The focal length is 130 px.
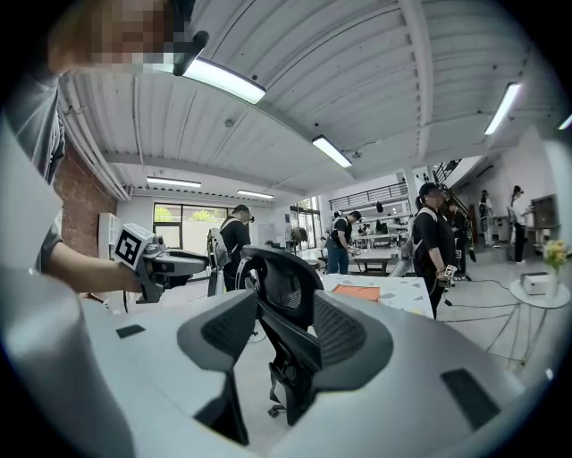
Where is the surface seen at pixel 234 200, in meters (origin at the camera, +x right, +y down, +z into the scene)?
(-1.976, -0.986, 4.935)

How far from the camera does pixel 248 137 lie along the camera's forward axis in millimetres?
2029

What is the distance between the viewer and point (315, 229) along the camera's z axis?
5.71 m

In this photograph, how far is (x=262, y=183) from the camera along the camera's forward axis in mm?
3785

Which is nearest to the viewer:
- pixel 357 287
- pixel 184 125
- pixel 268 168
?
pixel 357 287

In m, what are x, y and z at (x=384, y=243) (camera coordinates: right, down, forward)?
(2.872, 0.502, 3.413)

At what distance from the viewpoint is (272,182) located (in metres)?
4.04

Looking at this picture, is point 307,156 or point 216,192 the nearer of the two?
point 307,156

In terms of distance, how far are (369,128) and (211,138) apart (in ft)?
9.01

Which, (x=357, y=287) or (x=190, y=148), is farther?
(x=190, y=148)

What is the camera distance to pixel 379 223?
2.84 m

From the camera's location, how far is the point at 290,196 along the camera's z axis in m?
5.02

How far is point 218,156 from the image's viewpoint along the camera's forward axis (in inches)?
96.31

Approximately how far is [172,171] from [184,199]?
186.4 cm

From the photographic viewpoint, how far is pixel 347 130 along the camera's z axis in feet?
6.37

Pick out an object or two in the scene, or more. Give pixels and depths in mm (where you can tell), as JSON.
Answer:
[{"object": "chair", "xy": [281, 286]}, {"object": "table", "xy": [394, 290], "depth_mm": 660}]

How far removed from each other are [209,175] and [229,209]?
2.42m

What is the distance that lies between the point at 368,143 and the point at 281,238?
14.760ft
